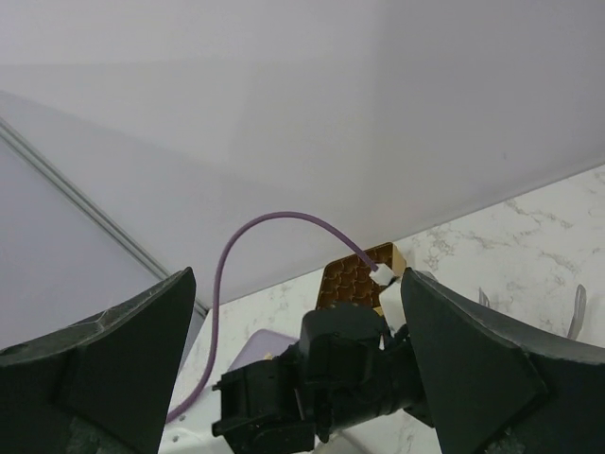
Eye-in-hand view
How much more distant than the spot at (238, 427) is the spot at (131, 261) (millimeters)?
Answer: I'd say 796mm.
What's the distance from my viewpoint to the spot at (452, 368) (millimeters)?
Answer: It's roughly 100mm from the lens.
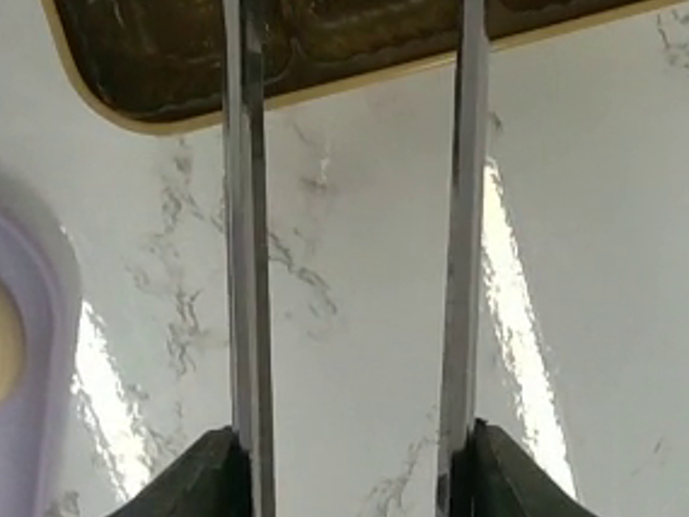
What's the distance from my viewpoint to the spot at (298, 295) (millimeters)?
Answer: It's roughly 268mm from the lens.
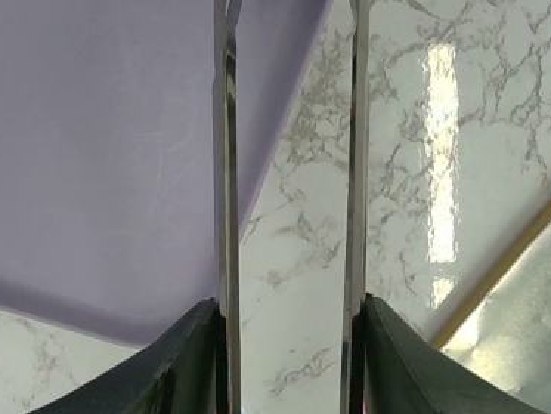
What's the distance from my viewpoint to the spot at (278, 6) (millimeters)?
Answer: It's roughly 226mm from the lens.
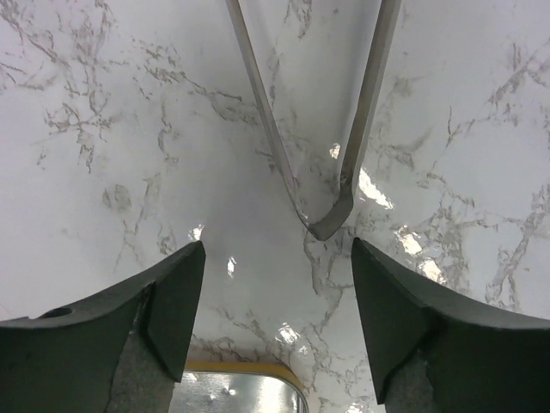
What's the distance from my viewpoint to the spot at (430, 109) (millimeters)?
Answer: It's roughly 143mm from the lens.
